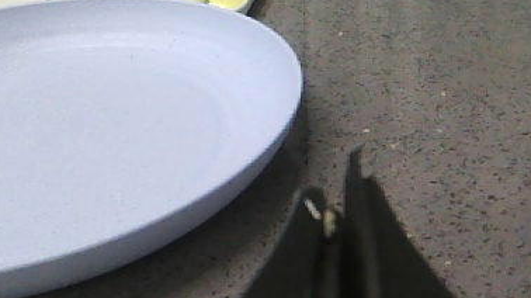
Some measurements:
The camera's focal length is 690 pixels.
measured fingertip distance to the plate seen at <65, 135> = 0.23 meters
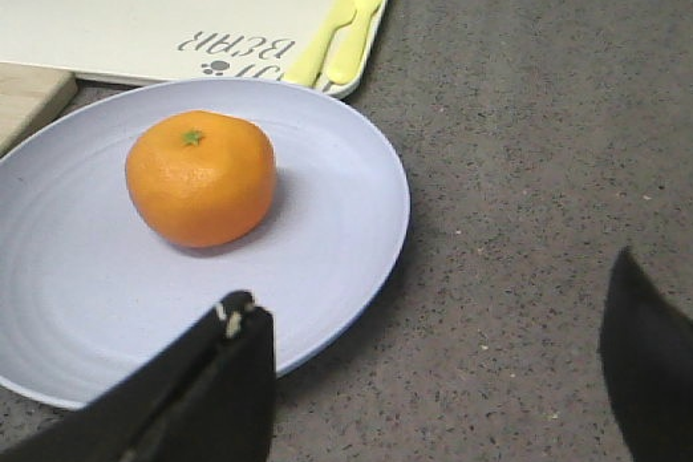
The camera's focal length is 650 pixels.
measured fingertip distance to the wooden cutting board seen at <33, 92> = 0.41 meters
